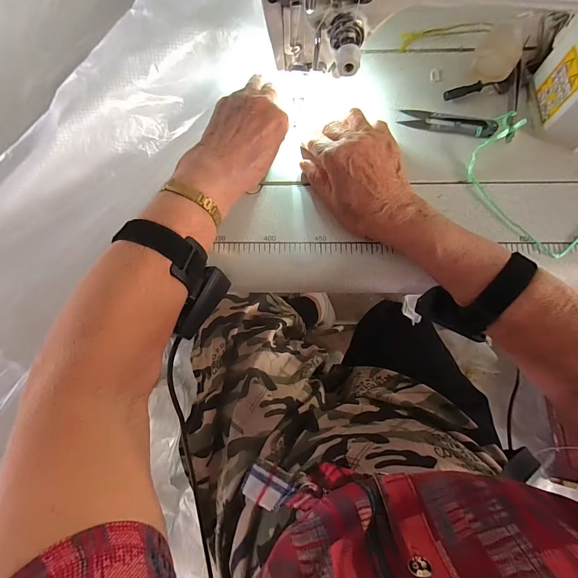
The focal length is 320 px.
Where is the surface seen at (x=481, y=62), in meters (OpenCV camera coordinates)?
(0.200, -0.236, 0.338)

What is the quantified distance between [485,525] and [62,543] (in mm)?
241

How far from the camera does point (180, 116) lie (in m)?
0.286

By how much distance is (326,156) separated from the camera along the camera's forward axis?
0.292m

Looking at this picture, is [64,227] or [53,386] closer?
[53,386]

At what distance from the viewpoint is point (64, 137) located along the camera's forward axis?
0.812 feet

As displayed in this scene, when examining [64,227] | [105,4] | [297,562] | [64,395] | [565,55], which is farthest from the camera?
[105,4]

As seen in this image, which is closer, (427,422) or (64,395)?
(64,395)

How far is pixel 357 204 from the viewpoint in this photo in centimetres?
28.8

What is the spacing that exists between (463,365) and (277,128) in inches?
31.36

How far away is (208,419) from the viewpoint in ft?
1.439

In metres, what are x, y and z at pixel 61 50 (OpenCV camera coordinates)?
(-0.268, -0.280, 0.381)

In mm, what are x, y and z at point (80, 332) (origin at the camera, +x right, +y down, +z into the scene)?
(-122, 25, 188)

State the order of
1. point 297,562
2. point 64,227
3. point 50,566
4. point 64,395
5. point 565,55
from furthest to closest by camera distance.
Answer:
point 565,55 → point 64,227 → point 297,562 → point 64,395 → point 50,566

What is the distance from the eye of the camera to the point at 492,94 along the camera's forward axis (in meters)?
0.352

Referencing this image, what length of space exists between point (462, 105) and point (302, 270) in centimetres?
25.4

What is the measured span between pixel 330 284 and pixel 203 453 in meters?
0.296

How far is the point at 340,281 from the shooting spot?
325mm

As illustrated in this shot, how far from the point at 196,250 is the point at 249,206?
0.104 meters

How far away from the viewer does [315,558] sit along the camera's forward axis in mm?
215

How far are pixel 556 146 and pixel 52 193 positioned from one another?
1.552 feet

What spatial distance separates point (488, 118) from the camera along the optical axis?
34.0 centimetres

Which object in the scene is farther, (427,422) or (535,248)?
(427,422)
